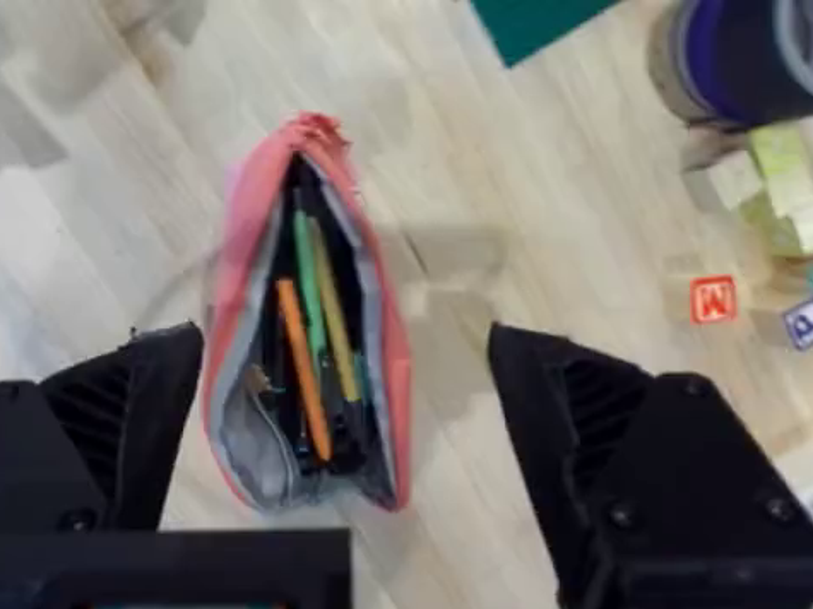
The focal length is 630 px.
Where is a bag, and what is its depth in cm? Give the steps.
Pixel: (308, 433)
Opposite edges: (306, 113), (306, 502)
Span in the image = 502 − 113 = 389 px
Physical span ≈ 23.4 cm
Depth = focal length × physical span ÷ span in the image = 630 × 23.4 ÷ 389 = 37.9 cm
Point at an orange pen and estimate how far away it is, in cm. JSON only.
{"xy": [286, 289], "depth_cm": 36.5}
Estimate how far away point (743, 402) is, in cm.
44.6
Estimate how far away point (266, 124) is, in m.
0.396
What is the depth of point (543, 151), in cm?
41.4
